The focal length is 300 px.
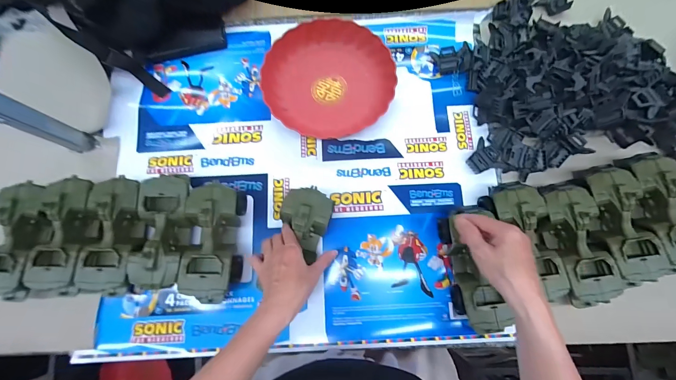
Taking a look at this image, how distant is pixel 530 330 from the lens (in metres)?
0.306

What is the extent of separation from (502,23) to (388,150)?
1.092 ft

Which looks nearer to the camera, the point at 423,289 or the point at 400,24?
the point at 423,289

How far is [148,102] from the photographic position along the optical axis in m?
0.589

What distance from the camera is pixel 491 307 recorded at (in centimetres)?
43.5

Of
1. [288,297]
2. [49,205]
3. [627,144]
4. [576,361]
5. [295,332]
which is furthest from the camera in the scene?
[576,361]

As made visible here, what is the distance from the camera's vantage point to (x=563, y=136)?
522 mm

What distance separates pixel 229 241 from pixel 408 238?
1.019 ft

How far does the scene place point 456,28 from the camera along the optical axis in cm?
60.7

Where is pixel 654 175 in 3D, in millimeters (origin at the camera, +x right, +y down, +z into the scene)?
(503, -22, 468)

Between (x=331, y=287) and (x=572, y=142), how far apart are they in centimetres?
48.8

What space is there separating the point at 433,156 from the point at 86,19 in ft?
2.347

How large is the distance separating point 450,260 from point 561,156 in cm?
27.4

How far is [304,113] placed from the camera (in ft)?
1.900

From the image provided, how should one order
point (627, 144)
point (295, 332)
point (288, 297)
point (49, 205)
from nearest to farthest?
point (288, 297) < point (49, 205) < point (627, 144) < point (295, 332)

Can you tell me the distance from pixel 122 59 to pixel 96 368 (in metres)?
0.933

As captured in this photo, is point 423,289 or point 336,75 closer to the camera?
point 423,289

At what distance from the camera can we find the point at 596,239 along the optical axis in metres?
0.493

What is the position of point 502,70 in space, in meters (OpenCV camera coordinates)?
(0.300, -0.218, 0.541)

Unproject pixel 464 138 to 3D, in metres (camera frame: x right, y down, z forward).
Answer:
(0.241, -0.098, 0.564)

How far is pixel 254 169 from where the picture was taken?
56.3 cm

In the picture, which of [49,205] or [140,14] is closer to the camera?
[49,205]

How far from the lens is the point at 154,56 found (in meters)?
0.605
